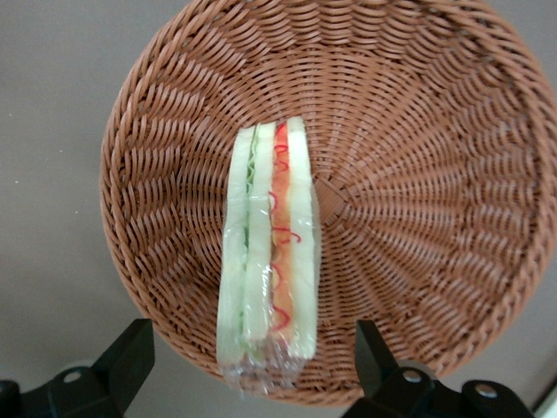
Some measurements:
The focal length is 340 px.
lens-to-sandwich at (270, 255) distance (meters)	0.179
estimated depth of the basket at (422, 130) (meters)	0.242
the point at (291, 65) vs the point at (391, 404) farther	point at (291, 65)
